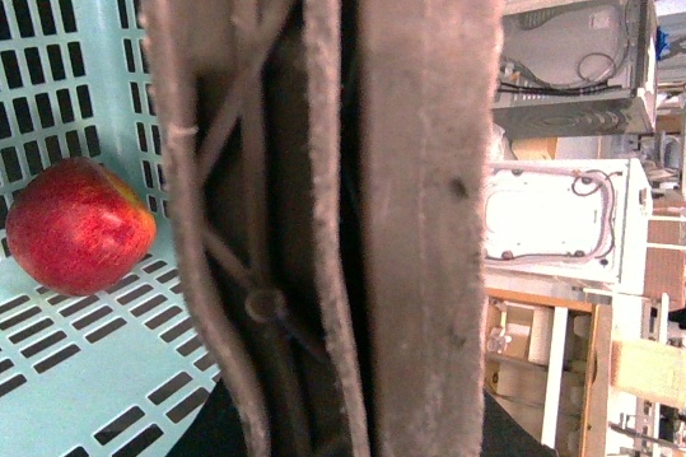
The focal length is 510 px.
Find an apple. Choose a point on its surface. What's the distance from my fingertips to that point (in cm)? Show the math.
Where the fingertips would meet: pixel (329, 311), depth ≈ 10.2 cm
Apple: pixel (79, 227), depth ≈ 26.0 cm
Forward = object depth − fingertip depth = 26.0 − 10.2 = 15.8 cm
Right of the fingertips ≈ -11.4 cm
Down from the fingertips ≈ -0.9 cm
Total distance = √(forward² + right² + down²) = √(15.8² + (-11.4)² + (-0.9)²) = 19.5 cm
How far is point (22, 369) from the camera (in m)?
0.255
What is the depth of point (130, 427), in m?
0.229
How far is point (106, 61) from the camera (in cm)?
31.3
